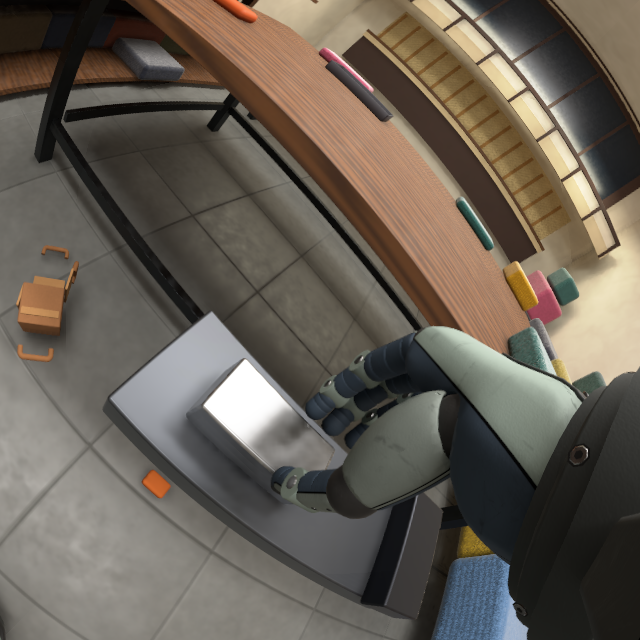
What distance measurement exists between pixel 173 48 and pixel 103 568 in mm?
3220

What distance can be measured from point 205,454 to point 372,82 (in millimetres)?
5157

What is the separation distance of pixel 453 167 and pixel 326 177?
446.5 cm

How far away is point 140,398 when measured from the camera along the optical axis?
0.413 feet

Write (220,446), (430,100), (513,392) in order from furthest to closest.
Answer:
(430,100), (220,446), (513,392)

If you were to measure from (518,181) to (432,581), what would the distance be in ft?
15.608

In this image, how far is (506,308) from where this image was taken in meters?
1.173

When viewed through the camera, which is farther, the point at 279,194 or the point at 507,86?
the point at 507,86

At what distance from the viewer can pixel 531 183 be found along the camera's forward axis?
365.7cm

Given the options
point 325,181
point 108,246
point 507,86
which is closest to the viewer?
point 325,181

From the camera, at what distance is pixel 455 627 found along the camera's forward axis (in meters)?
0.879

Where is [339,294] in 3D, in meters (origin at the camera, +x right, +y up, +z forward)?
(0.120, 0.158, 1.993)

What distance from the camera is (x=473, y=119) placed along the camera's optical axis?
355.4 centimetres

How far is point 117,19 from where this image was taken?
1153mm

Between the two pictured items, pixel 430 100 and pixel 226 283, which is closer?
pixel 226 283

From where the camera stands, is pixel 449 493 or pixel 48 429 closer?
pixel 48 429

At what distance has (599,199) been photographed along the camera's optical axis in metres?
2.825

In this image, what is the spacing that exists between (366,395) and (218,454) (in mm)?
79

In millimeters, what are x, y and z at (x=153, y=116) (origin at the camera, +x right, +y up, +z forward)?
(-1018, 1245, 1523)

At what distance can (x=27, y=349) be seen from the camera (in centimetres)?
68.9

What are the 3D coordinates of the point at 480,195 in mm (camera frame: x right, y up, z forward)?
(2348, 1821, 4095)

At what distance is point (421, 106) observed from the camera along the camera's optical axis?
12.317 ft

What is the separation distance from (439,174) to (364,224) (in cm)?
456.0
